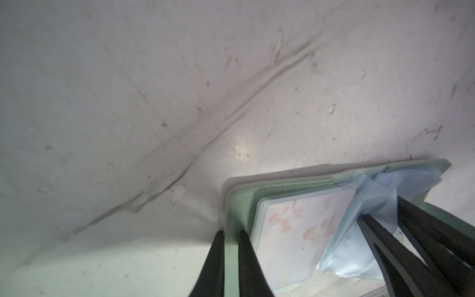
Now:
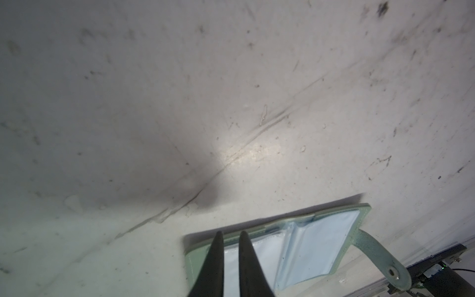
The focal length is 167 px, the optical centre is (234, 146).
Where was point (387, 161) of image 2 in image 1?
[436, 133]
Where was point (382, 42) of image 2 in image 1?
out of view
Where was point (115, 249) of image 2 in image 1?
[78, 247]
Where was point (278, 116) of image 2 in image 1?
[300, 53]
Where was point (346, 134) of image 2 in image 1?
[391, 89]
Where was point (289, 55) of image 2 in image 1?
out of view
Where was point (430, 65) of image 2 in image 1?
out of view
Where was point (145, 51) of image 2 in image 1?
out of view
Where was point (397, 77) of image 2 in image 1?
out of view
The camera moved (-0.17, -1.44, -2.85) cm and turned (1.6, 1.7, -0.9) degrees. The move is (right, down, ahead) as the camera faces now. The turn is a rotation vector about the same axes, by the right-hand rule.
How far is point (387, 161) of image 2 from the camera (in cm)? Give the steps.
In image 1: (436, 133)
Lens distortion: small
With the camera's turn undone = (436, 133) rotated by (-1.6, -1.7, 0.9) degrees = (424, 141)
Disparity in x = 424 - 387 = 37 px
Pixels from centre = 424 - 234 = 190 px
Depth = (focal length * move right - pixels from centre * move ahead) / disparity = (167 * (-0.17) - 190 * (-2.85)) / 37 = (-28.39 - (-541.5)) / 37 = 513.11 / 37 = 13.9 cm
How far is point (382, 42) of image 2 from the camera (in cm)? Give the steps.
In image 1: out of view, so can't triangulate
Depth: about 8.7 cm
